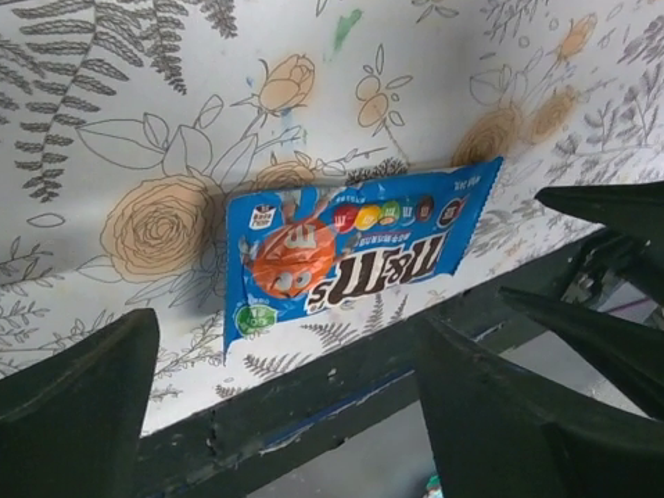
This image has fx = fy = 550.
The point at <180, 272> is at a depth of 18.1 cm.
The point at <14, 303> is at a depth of 14.9 cm.
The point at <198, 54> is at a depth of 13.6 cm.
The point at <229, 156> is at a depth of 16.2 cm.
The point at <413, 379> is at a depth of 38.1 cm.
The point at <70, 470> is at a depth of 8.7 cm.
